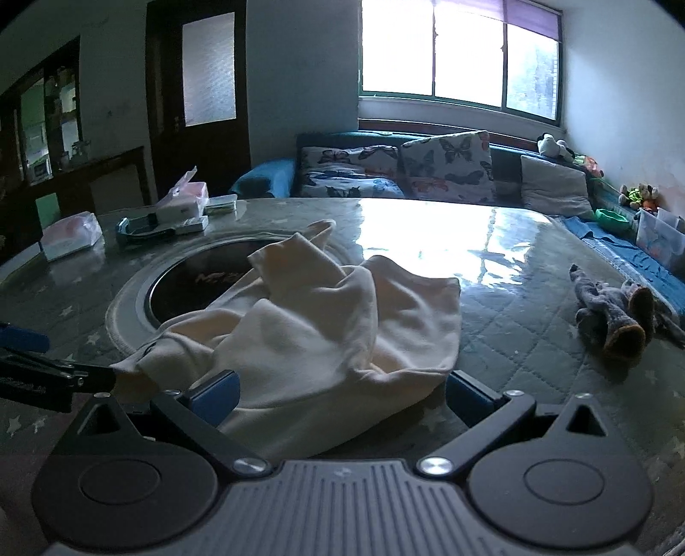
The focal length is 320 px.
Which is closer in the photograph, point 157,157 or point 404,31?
point 157,157

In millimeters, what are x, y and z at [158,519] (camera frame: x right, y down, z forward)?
(-33, 39, 38)

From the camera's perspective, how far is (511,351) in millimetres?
343

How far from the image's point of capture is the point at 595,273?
0.475m

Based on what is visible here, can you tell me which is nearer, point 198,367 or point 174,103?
point 198,367

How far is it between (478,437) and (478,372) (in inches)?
11.30

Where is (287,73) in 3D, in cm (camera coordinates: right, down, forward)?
(-31.0, -123.4, 142.2)

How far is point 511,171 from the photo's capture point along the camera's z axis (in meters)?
1.607

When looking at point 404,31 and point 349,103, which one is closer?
point 349,103

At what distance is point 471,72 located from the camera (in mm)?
2252

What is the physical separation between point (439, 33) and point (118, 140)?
281.0 cm

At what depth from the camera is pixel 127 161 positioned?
1756mm

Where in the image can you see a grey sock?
(612, 311)

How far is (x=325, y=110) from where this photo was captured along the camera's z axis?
5.157 ft

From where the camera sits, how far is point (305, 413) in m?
0.195

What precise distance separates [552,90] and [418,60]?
4.838ft

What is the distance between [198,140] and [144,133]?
0.483 metres

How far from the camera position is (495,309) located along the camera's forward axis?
0.410 metres
